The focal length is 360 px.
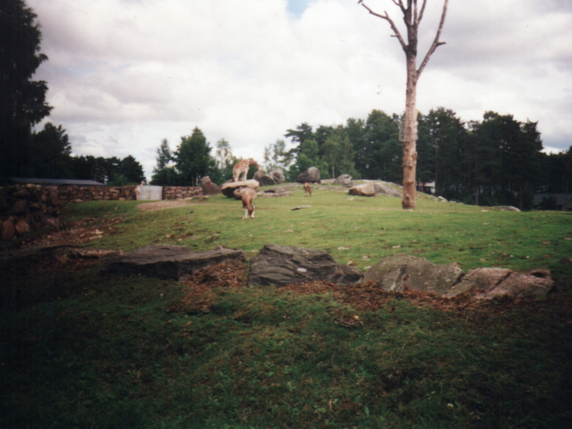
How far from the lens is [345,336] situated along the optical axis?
15.4 feet

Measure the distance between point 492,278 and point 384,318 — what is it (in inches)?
73.8

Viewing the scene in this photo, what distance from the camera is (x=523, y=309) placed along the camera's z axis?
15.6 ft

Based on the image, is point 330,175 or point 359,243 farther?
point 330,175

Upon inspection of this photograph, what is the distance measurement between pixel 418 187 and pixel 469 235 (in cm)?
5755

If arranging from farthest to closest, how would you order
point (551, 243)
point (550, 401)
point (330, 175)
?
point (330, 175)
point (551, 243)
point (550, 401)

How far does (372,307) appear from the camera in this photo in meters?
5.21

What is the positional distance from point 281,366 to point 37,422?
2.58 metres

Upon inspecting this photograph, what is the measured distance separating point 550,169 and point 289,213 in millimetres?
8232

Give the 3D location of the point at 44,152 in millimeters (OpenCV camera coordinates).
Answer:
(-5346, -1382, 7854)

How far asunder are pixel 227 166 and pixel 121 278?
89.2ft

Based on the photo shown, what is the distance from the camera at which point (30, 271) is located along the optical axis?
6703 mm

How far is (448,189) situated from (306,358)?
135 ft

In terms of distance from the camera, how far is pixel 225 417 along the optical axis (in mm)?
3688

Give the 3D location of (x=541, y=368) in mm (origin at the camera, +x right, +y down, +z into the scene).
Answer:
(2675, 1611, 3900)

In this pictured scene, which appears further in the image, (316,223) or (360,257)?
(316,223)

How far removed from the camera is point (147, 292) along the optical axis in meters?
5.87

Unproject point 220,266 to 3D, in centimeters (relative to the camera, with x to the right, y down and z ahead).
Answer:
(-123, 97, 671)

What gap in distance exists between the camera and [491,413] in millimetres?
3514

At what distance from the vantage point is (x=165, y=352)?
460 cm

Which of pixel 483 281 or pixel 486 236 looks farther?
pixel 486 236

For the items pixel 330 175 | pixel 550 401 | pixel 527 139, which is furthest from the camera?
pixel 330 175

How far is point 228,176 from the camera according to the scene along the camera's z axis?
34737 millimetres
